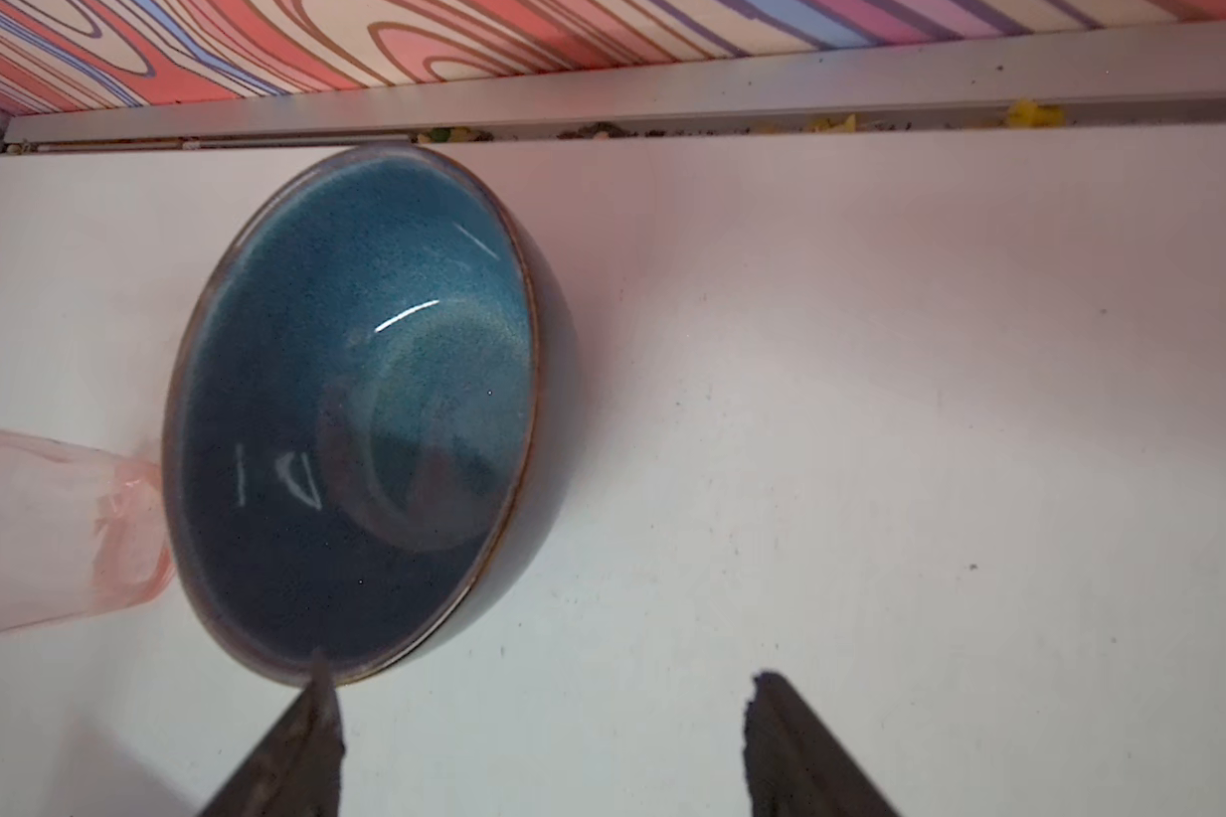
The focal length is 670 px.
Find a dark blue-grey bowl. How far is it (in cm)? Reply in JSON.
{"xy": [367, 413], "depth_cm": 25.4}
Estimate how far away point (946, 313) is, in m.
0.18
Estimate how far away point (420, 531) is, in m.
0.23
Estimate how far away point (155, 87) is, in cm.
41.2
